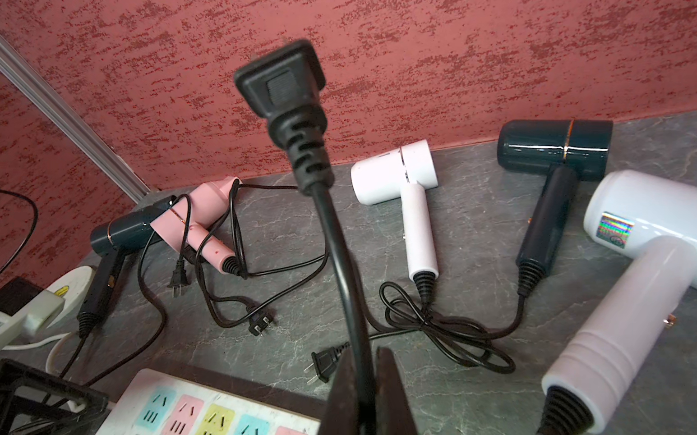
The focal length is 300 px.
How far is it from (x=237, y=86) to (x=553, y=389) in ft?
0.778

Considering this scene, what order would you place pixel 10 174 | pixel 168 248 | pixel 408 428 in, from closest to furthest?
pixel 408 428 → pixel 168 248 → pixel 10 174

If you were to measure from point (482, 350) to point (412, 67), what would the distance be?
366mm

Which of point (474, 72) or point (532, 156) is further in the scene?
point (474, 72)

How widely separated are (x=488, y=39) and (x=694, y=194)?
0.924 feet

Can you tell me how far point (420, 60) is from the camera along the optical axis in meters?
0.433

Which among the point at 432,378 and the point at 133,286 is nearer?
the point at 432,378

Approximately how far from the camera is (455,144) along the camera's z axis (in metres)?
0.514

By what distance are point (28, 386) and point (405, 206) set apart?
0.372 m

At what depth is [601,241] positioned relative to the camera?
27.4 cm

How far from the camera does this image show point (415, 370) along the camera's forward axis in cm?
29.8

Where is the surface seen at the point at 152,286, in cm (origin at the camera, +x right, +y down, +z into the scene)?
(-32.6, 10.6, 54.3)

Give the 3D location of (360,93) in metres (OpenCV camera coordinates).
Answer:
(0.022, -0.195, 0.495)

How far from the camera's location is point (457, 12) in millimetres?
379

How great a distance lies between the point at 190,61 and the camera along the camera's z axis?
543mm

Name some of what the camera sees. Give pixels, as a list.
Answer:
- black cord [339, 249]

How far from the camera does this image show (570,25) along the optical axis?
1.167 feet

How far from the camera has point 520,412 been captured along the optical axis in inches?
9.69
